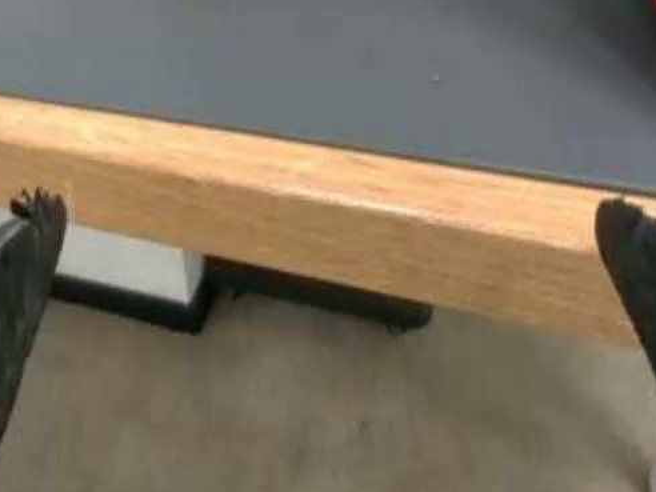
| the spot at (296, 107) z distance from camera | 0.22 meters |
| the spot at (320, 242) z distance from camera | 0.20 meters |
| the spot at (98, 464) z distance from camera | 1.08 meters |
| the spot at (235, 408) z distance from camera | 1.16 meters |
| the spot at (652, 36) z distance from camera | 0.25 meters |
